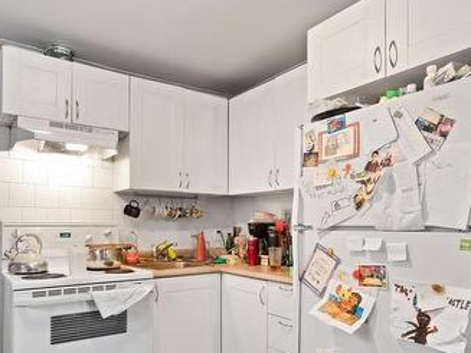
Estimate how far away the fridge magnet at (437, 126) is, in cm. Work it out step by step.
Endpoints: (454, 119), (431, 149)
Real size ≈ 13.2 cm
Apparent size = sqrt((454 - 431)^2 + (149 - 119)^2) = 38 px
Focal length ≈ 370 px
Depth = focal length * real size / apparent size = 370 * 13.2 / 38 = 128.5 cm
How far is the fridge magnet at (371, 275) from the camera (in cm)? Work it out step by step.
Endpoints: (352, 275), (386, 275)
Real size ≈ 13.5 cm
Apparent size = 386 - 352 = 34 px
Depth = focal length * real size / apparent size = 370 * 13.5 / 34 = 146.9 cm
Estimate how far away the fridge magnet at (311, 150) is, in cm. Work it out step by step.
Endpoints: (311, 129), (310, 167)
Real size ≈ 18.2 cm
Apparent size = sqrt((311 - 310)^2 + (167 - 129)^2) = 38 px
Depth = focal length * real size / apparent size = 370 * 18.2 / 38 = 177.2 cm
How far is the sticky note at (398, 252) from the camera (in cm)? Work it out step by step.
Endpoints: (386, 252), (408, 252)
Real size ≈ 8.2 cm
Apparent size = 408 - 386 = 22 px
Depth = focal length * real size / apparent size = 370 * 8.2 / 22 = 137.9 cm
